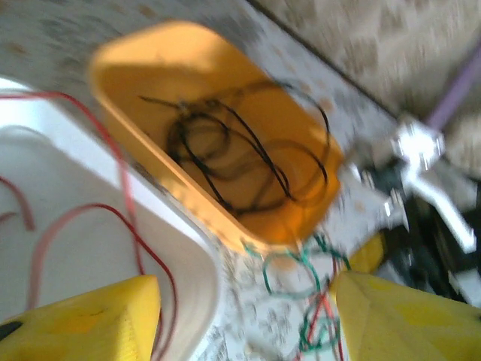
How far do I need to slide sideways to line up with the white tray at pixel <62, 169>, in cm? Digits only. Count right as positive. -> -15.8
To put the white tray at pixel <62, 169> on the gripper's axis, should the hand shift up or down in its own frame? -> down
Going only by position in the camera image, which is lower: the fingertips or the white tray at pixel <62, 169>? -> the fingertips
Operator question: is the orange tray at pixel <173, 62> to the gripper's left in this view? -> yes
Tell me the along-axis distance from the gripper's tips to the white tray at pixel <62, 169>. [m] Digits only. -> 0.159
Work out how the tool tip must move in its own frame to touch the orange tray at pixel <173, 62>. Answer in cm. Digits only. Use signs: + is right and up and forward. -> -8.2, 4.9, 28.5
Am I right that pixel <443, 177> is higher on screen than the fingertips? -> yes
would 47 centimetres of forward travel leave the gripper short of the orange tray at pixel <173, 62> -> no
